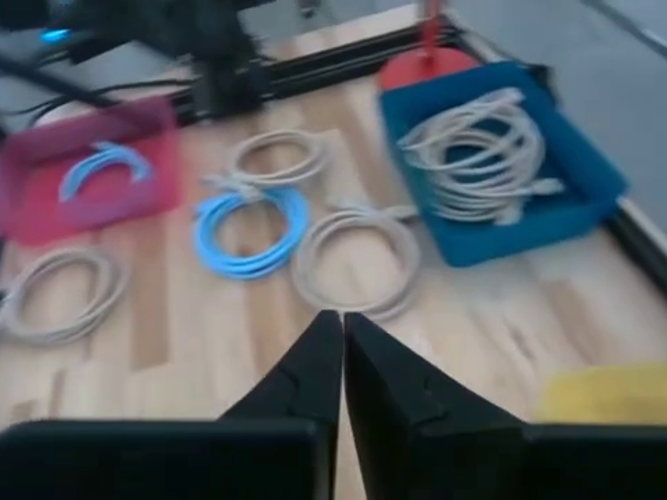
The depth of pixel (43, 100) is 0.655 m.
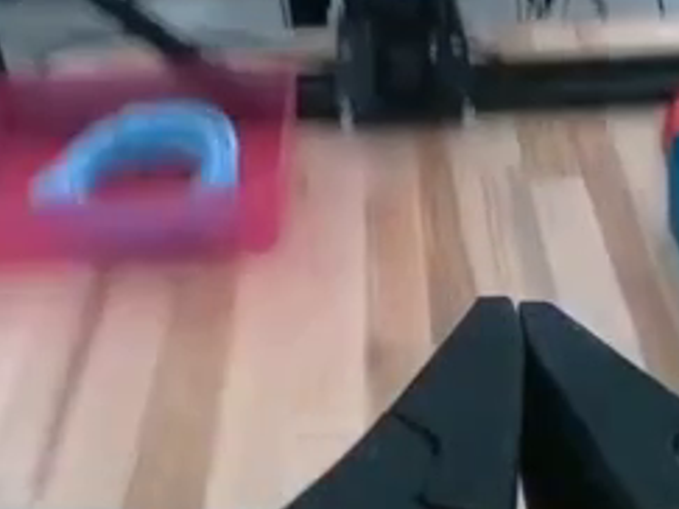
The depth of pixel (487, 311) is 0.097 m.
